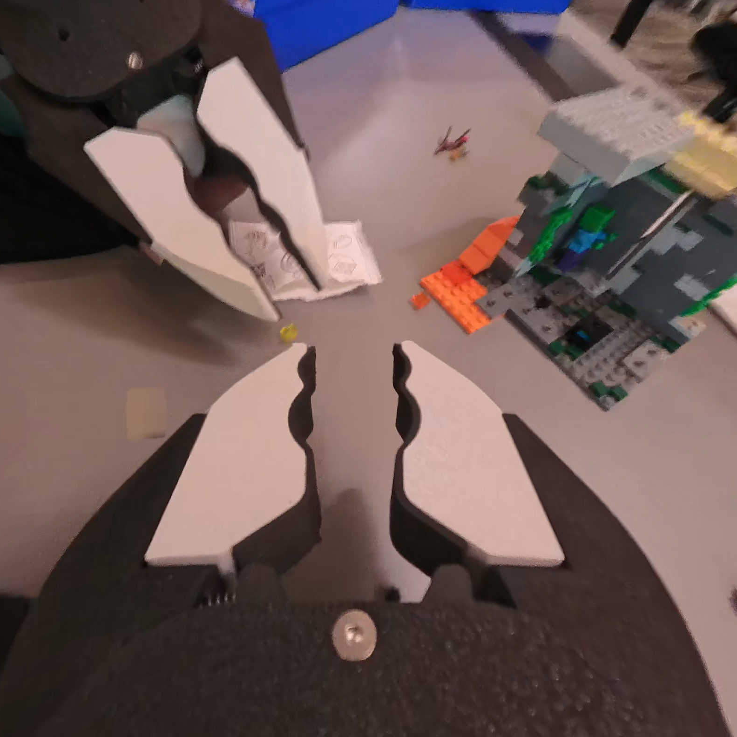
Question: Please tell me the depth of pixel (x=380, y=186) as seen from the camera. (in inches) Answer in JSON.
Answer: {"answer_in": 11.6}

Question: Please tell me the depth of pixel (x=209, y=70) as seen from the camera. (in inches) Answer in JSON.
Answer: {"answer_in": 5.7}

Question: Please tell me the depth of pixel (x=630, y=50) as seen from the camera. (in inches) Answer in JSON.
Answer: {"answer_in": 110.1}

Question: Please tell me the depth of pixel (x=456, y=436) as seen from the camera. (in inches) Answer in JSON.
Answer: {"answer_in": 3.4}

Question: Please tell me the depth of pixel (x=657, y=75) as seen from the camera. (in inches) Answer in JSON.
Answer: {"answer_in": 102.5}

